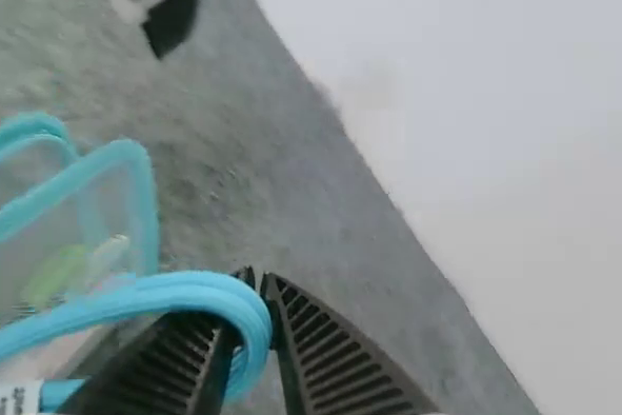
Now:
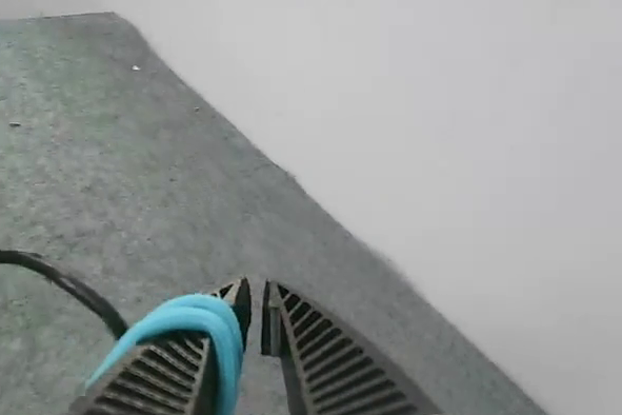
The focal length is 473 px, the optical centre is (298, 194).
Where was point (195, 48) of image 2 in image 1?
out of view
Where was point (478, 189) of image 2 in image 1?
[427, 35]
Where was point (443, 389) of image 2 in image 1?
[350, 208]
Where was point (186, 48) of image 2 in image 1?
out of view
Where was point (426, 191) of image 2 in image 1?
[379, 30]
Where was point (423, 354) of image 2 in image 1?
[339, 178]
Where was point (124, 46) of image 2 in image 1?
out of view
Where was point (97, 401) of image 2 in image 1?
on the gripper
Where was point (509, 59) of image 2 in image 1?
out of view
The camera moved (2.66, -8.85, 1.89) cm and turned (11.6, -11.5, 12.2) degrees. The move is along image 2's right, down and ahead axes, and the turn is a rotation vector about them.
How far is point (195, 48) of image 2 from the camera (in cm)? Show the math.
In image 1: out of view, so can't triangulate
Depth ≈ 58.4 cm
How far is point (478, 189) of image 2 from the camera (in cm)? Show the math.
In image 1: (427, 35)
Lens distortion: small
Corrected for the turn = (427, 35) rotated by (-11.6, 11.5, -12.2) degrees = (497, 95)
Shift in y = 95 - 189 = -94 px
Pixels from centre = 95 - 194 = -99 px
Depth = (focal length × move down - pixels from centre × move ahead) / shift = (473 × (-8.85) - (-99) × 1.89) / (-94) = (-4186.05 - (-187.11)) / (-94) = -3998.94 / (-94) = 42.5 cm
